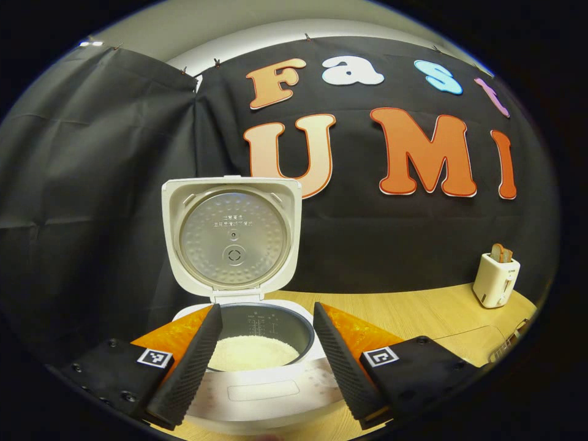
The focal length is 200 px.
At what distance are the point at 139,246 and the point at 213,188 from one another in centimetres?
48.8

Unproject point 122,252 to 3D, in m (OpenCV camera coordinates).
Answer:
(-0.559, 0.120, 0.454)

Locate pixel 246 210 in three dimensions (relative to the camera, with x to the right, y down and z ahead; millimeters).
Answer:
(-81, -20, 326)

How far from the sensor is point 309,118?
0.592m

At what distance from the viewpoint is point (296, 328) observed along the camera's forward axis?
0.952 ft

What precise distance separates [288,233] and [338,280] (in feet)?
1.337

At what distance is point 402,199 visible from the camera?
1.749 ft

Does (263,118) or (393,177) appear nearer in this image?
(393,177)

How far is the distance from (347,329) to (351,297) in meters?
0.620

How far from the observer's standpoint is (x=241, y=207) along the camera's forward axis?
0.322m

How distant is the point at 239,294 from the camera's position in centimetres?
34.9

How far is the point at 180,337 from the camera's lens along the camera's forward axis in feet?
0.260

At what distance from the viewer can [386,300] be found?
58.6 cm

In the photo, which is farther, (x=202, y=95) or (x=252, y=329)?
(x=202, y=95)

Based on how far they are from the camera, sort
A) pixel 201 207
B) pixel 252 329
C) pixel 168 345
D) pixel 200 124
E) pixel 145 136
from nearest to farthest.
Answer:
pixel 168 345
pixel 201 207
pixel 252 329
pixel 145 136
pixel 200 124

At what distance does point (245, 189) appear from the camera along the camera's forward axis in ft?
1.027

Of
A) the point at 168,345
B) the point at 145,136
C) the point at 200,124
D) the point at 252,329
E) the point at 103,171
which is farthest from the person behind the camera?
the point at 200,124

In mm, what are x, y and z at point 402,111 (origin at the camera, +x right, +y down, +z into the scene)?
(373, -395, 474)

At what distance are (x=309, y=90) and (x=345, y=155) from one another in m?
0.344

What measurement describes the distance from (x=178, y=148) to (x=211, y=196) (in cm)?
65.6

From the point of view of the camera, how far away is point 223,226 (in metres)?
0.320

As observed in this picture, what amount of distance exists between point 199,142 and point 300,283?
853 mm

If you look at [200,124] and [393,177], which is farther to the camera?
[200,124]
